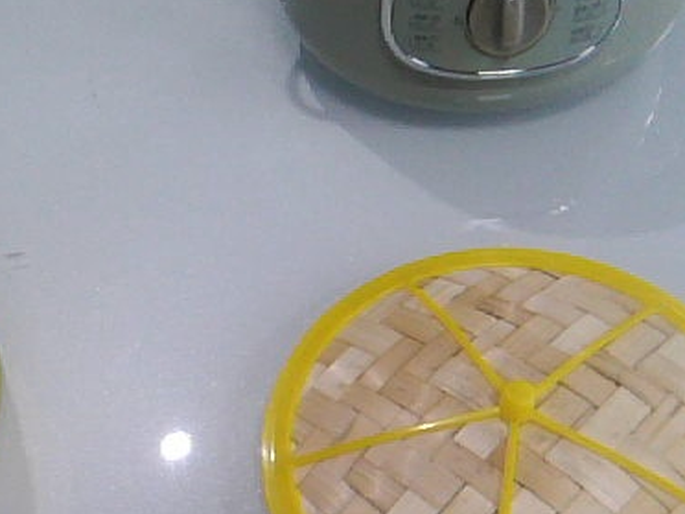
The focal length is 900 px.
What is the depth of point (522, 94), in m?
0.50
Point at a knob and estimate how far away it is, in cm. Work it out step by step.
Location: (509, 21)
Edge pixels: (468, 15), (549, 15)
Span in pixels = 549 - 468 = 81 px
Physical span ≈ 4.0 cm
Depth = focal length * physical span / span in pixels = 900 * 4.0 / 81 = 44.4 cm
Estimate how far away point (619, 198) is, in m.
0.50
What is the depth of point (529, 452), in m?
0.37
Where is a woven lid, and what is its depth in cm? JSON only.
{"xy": [533, 404], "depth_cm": 37.6}
